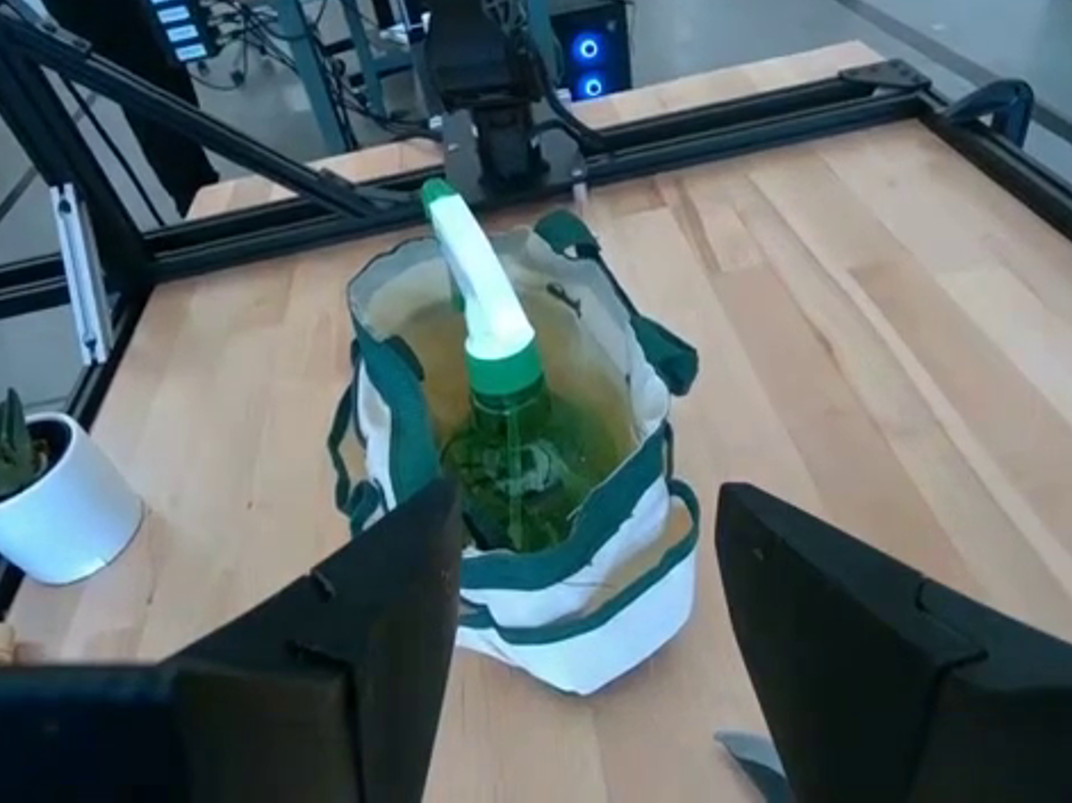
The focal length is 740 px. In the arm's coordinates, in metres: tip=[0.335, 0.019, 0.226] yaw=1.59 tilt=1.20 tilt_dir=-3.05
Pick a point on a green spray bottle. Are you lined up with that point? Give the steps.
Green spray bottle: at (501, 394)
Going straight down, the gripper lands: below the picture
Offset right in the picture ≈ -0.044 m
Offset up in the picture ≈ 0.154 m
Picture right, in the arm's axes = (cos(yaw), sin(yaw)) = (cos(1.59), sin(1.59)) = (-0.019, 1.000)
Picture up, in the arm's axes = (-sin(yaw), cos(yaw)) = (-1.000, -0.019)
Move = offset right · picture right + offset up · picture up = -0.044 · (-0.019, 1.000) + 0.154 · (-1.000, -0.019) = (-0.153, -0.047) m
Goal = tip + move = (0.335, 0.019) + (-0.153, -0.047) = (0.182, -0.028) m
Length of the move = √((-0.153)² + (-0.047)²) = 0.160 m
Lined up (within 0.02 m)? 0.160 ≥ 0.02, so no
